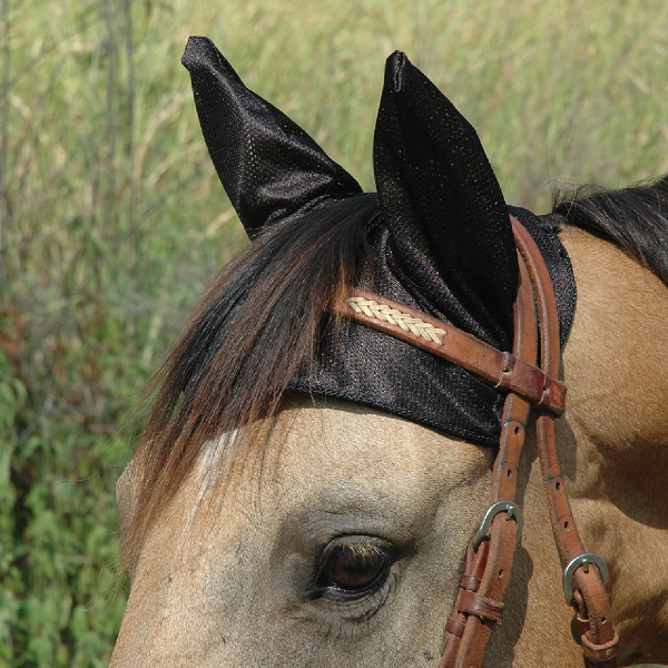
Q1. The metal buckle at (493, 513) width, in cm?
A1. 2.7 centimeters

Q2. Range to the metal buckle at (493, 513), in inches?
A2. 27.7 inches

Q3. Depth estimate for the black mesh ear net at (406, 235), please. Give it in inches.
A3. 28.4 inches

